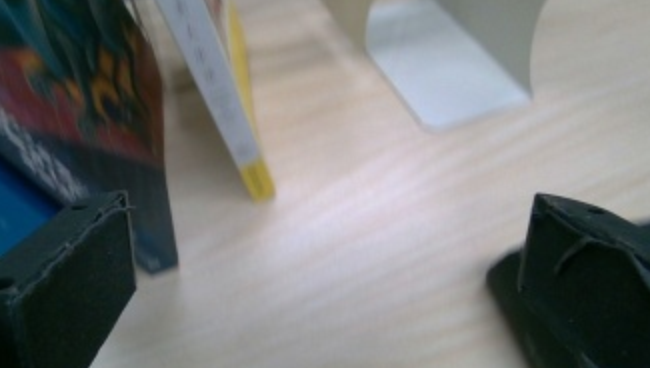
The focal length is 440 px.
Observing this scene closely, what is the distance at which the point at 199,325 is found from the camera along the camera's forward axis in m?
0.21

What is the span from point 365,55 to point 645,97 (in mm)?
197

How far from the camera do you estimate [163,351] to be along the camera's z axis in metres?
0.20

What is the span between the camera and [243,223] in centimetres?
24.5

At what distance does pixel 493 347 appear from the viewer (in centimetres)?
21.6

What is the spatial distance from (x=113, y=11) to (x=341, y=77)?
157mm

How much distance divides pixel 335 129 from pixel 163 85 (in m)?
0.13

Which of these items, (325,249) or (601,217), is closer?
(601,217)

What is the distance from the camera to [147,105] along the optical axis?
0.26 metres

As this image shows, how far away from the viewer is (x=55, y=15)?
171 mm

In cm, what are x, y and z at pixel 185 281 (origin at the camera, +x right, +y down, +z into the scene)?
(-7.4, 5.1, 22.3)

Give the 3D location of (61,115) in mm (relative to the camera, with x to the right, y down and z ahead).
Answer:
(-96, -25, 149)

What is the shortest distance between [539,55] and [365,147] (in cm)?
16.8

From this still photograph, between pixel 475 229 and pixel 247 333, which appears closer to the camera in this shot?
pixel 247 333

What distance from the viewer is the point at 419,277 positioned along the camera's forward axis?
0.767 ft

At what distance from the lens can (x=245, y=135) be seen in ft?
0.68

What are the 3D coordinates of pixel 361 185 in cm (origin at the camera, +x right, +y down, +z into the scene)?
(2.1, 0.1, 26.6)

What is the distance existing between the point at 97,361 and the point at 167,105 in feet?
0.56

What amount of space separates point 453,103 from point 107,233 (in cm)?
27.2

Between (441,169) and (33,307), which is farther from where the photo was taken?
(441,169)

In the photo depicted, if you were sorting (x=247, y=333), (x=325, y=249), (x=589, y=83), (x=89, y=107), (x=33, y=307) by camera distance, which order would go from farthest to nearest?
(x=589, y=83) → (x=325, y=249) → (x=247, y=333) → (x=89, y=107) → (x=33, y=307)

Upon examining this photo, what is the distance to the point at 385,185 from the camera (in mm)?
267

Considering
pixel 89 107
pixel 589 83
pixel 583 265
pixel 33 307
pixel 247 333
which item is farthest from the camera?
pixel 589 83
